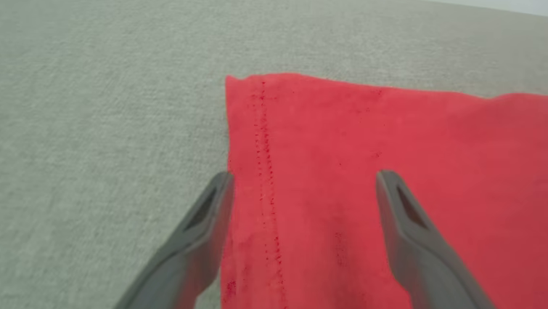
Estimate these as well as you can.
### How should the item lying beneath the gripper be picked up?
Pinch an edge and lift gently.

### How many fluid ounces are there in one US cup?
8 fluid ounces

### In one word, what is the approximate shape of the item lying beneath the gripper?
Rectangular

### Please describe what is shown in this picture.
A piece of red fabric with a stitched edge lies on a grey surface, with two dark gripper fingers visible in the foreground.

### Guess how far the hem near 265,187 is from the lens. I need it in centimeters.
16.1 centimeters

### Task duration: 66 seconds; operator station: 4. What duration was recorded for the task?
66 seconds

